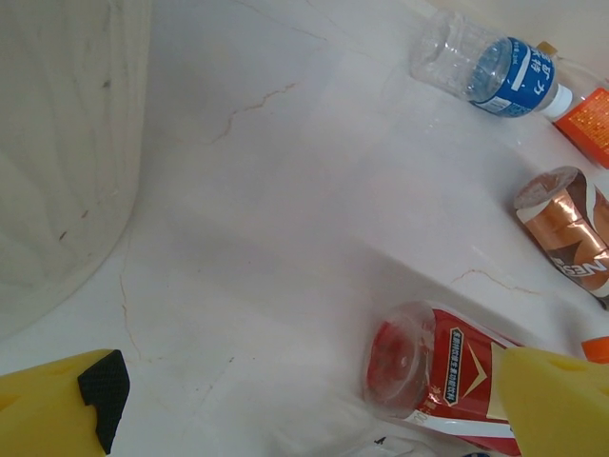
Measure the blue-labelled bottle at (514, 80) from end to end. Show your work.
True span ≈ 16.2 cm
Endpoints: (420, 37), (569, 105)
Span in pixels = √((569 - 420)² + (105 - 37)²) = 164 px
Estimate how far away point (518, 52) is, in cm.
33.5
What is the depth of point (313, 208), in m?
0.270
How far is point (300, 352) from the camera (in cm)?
22.9
